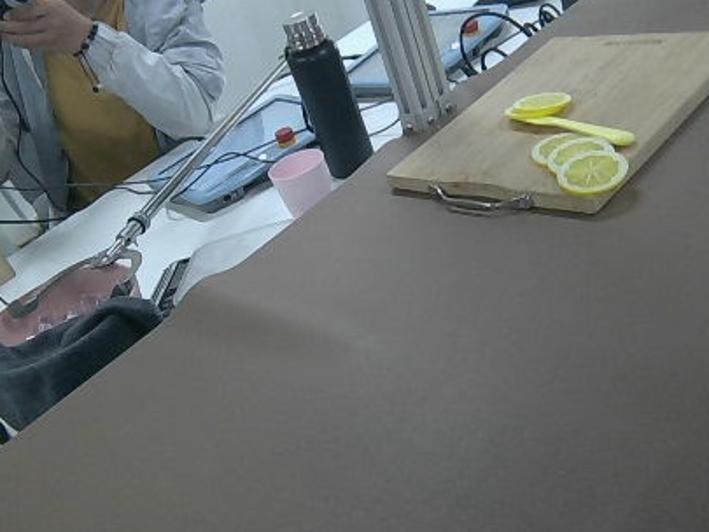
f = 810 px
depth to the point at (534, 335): 59 cm
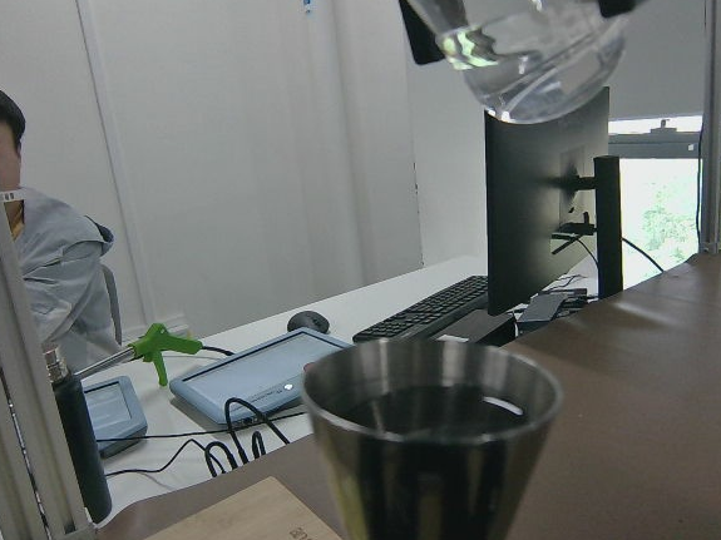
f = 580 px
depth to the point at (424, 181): 232 cm
